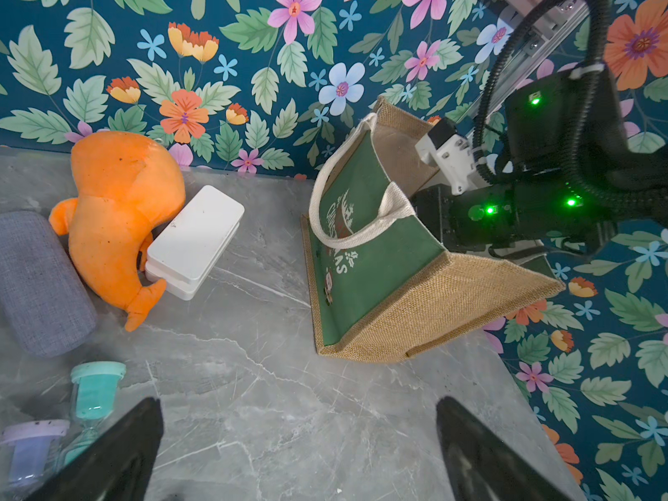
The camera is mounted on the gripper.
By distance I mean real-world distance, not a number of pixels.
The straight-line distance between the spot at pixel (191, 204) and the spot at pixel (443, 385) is 19.1 in.
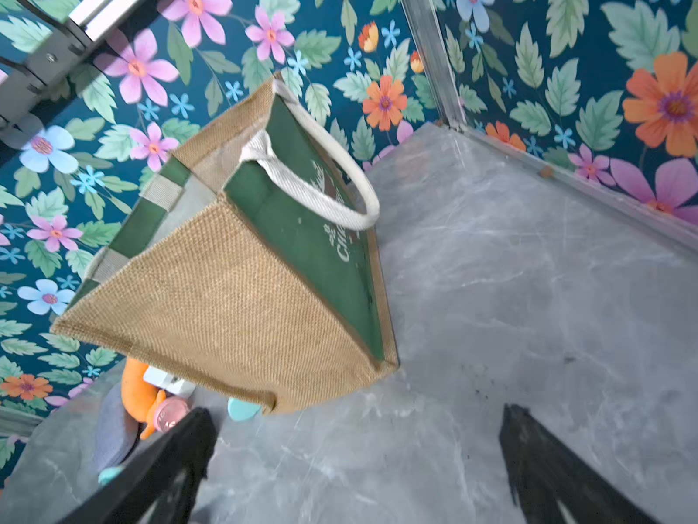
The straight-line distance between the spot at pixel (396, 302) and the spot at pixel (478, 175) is 8.2 in.
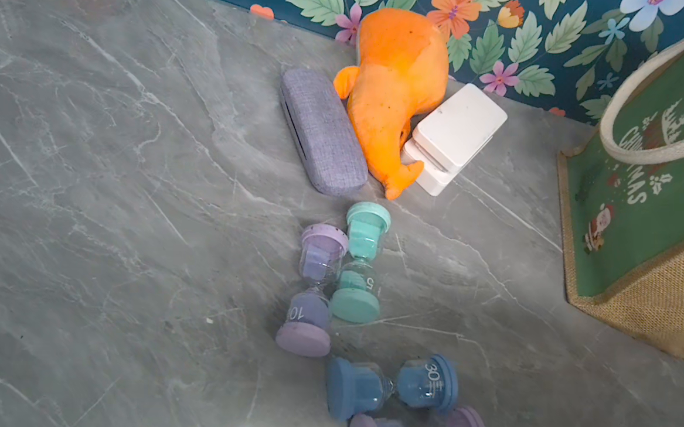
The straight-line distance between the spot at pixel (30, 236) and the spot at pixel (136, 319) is 4.0 in.
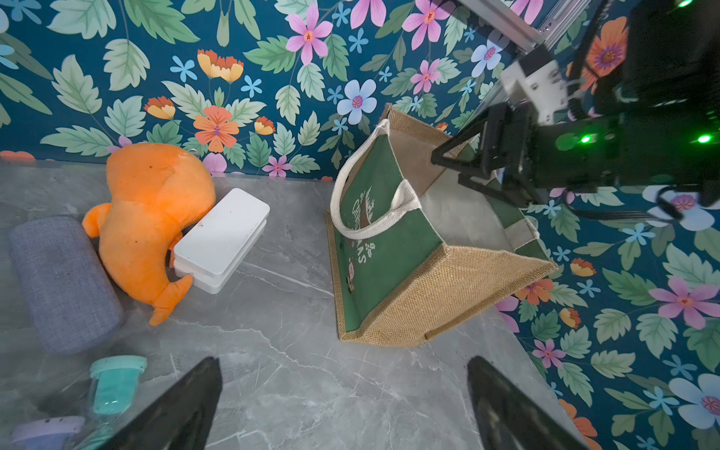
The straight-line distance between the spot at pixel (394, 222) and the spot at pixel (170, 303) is 11.0 in.
